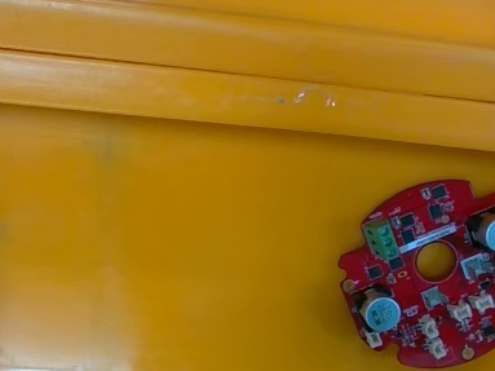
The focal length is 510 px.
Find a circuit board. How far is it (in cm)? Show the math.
Position in the image: (438, 273)
Edges: (409, 188), (470, 360)
Size in the image = sqrt((470 - 409)**2 + (360 - 188)**2) = 182 px
Actual size ~ 8.9 cm
Depth = focal length * actual size / size in the image = 510 * 8.9 / 182 = 24.9 cm
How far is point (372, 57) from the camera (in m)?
0.151
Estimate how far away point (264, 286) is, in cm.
24.3
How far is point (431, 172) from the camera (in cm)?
23.0
